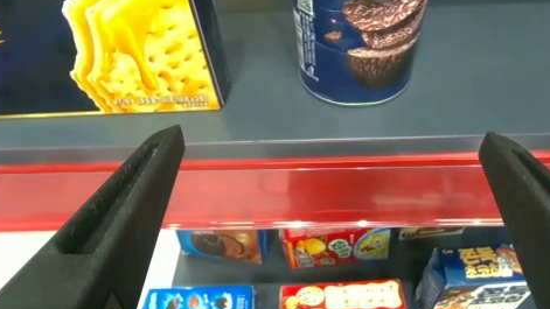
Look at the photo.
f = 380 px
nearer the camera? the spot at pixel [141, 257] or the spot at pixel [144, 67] the spot at pixel [141, 257]
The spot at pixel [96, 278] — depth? 7.5 centimeters
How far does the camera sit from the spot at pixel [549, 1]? 25.6 centimeters
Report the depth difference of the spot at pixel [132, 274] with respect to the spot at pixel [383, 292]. -35.1 centimeters
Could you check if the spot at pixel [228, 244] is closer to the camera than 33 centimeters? no
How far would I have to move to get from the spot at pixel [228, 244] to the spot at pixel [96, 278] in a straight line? 49.6 centimeters
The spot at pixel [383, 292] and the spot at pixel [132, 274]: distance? 41.1 centimeters
